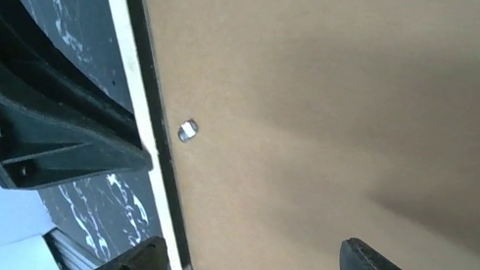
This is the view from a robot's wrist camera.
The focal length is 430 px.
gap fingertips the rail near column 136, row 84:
13 cm
